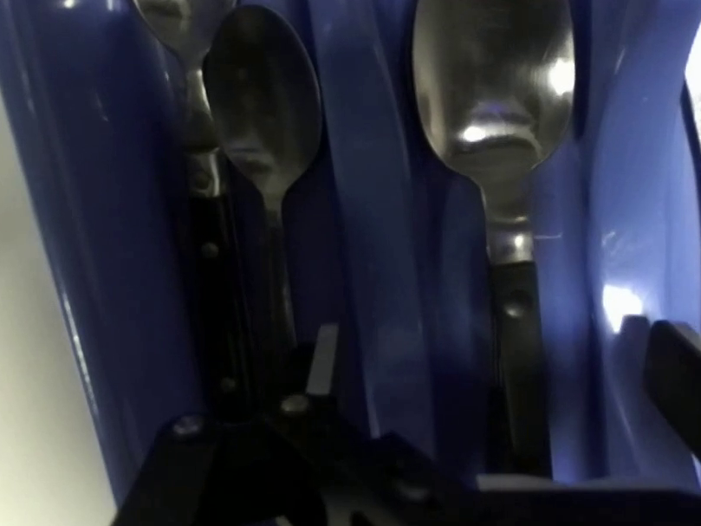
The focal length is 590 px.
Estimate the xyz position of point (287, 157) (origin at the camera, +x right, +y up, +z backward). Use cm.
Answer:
(-1.6, 2.8, -15.9)

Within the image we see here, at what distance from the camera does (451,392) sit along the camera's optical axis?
0.579ft

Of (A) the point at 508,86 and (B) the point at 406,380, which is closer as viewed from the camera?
(A) the point at 508,86

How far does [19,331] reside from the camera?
190 millimetres

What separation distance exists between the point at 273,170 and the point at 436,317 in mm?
62

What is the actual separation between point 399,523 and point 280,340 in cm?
9.8

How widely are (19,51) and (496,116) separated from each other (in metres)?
0.106

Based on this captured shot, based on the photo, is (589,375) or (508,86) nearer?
(508,86)

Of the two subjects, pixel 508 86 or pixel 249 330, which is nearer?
pixel 508 86

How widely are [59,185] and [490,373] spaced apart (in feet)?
0.399

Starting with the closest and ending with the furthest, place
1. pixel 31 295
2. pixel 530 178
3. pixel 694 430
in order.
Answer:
pixel 694 430
pixel 530 178
pixel 31 295

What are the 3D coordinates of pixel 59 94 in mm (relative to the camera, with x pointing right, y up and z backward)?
(-62, 36, -132)

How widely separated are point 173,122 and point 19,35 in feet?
0.142

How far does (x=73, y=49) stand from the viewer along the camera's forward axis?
13.8 centimetres

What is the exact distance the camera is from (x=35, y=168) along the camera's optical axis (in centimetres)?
13.1

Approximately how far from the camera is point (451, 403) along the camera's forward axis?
17.7 centimetres

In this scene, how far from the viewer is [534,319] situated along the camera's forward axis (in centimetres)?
15.3

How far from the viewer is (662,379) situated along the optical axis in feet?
0.479

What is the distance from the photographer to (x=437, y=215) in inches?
6.56

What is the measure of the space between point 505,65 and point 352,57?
0.041 m

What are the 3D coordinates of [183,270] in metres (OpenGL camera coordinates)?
(-0.047, -0.002, -0.169)

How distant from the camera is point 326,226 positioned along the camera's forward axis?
0.553ft

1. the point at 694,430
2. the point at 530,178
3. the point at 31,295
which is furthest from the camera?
the point at 31,295
